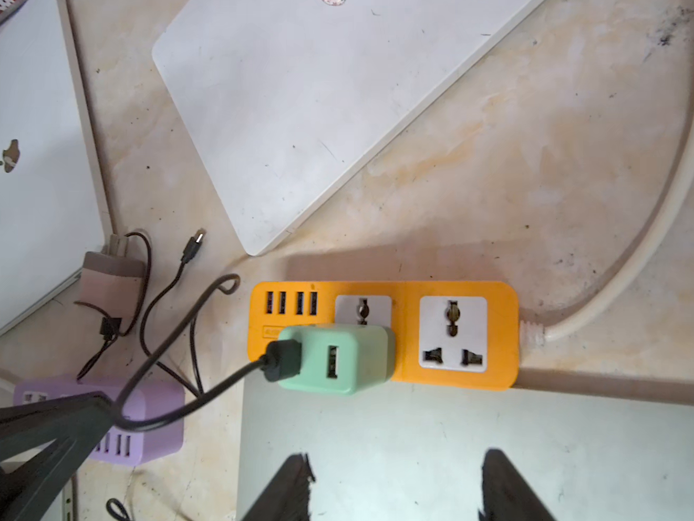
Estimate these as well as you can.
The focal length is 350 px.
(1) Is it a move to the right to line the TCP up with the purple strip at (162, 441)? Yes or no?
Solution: No
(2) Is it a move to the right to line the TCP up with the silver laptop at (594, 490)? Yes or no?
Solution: Yes
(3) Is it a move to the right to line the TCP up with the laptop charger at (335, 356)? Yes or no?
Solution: No
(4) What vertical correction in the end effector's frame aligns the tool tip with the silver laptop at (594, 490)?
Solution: Down by 6 centimeters
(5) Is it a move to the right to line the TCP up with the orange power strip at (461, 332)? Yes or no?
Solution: Yes
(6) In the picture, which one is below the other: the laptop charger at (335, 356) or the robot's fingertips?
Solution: The robot's fingertips
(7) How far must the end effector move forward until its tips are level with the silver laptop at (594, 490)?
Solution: 4 centimeters
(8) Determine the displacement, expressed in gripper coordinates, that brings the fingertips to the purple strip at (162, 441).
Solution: Left by 17 centimeters, down by 12 centimeters, forward by 12 centimeters
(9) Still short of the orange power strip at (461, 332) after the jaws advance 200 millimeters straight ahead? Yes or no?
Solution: No
